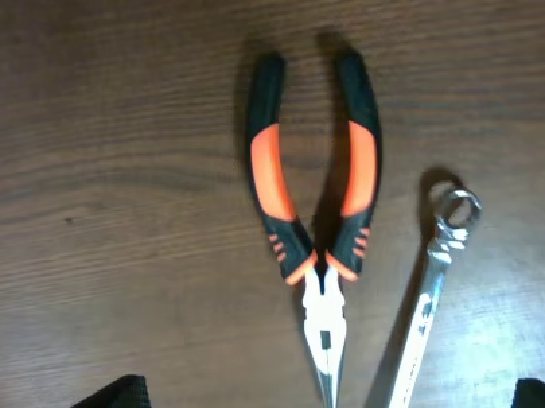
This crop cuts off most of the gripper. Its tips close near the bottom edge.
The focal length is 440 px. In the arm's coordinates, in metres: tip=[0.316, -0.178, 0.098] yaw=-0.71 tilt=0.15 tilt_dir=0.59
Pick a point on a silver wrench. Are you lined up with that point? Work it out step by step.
Silver wrench: at (451, 234)
Where the gripper would land: (321, 260)
Gap right in the image ~ 0.058 m
Gap up in the image ~ 0.009 m
Image right, in the arm's axes = (cos(yaw), sin(yaw)) = (cos(-0.71), sin(-0.71)) = (0.758, -0.652)
Image up, in the arm's axes = (-sin(yaw), cos(yaw)) = (0.652, 0.758)
Move = gap right * image right + gap up * image up = 0.058 * (0.758, -0.652) + 0.009 * (0.652, 0.758) = (0.050, -0.031) m
New position = tip + move = (0.316, -0.178) + (0.050, -0.031) = (0.366, -0.209) m
Distance to move = sqrt(0.050**2 + (-0.031)**2) = 0.059 m
Lined up (within 0.02 m)? 0.059 >= 0.02, so no
